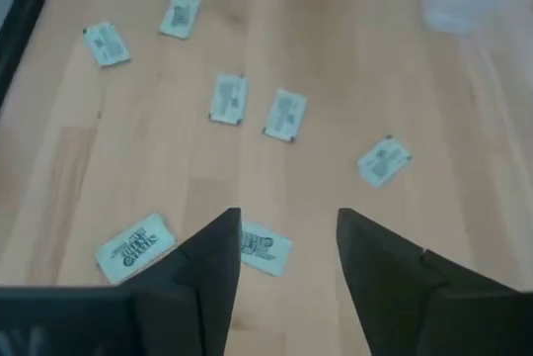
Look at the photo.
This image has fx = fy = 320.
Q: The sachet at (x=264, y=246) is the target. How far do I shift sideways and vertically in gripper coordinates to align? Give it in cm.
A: left by 0.3, down by 10.3
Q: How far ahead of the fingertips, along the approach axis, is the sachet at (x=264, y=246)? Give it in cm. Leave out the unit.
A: 15.1
